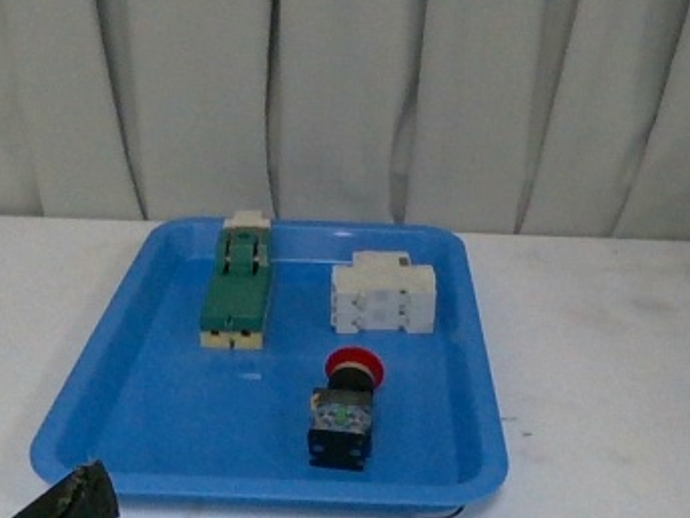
<question>How much distance separates the camera from the surface at (592, 29), in cm? Answer in a sentence.</question>
<answer>It's 62.9 centimeters away.</answer>
<question>How far is it from the surface at (337, 396) over to the surface at (518, 13), in cm? Tell me briefly.</question>
<answer>Estimated: 33.6 centimeters.</answer>
<question>Please determine how far apart the surface at (472, 278) and the surface at (586, 89) are. (Unit: cm) Tell me briefly.</question>
<answer>Around 18.5 centimeters, point to point.</answer>
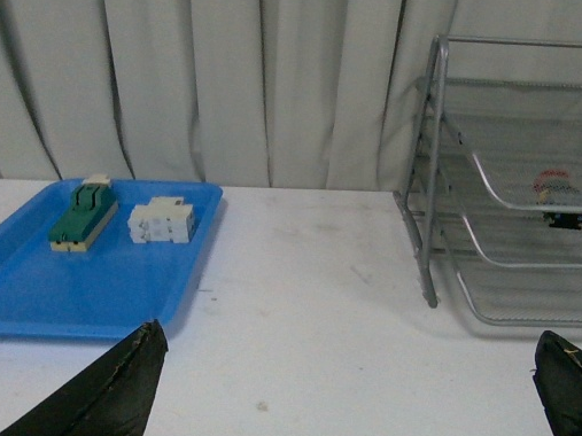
<question>How much distance separates the camera from the surface at (428, 283), in cm? Answer in a sentence.</question>
<answer>It's 51.8 centimeters away.</answer>
<question>How far is it from the surface at (258, 64) over to the surface at (440, 68), in cm? Tell me briefly.</question>
<answer>Estimated: 25.7 centimeters.</answer>
<question>Please determine how far apart the surface at (327, 215) and the surface at (419, 111) are. (Unit: cm) Tell me briefly.</question>
<answer>Around 19.3 centimeters, point to point.</answer>
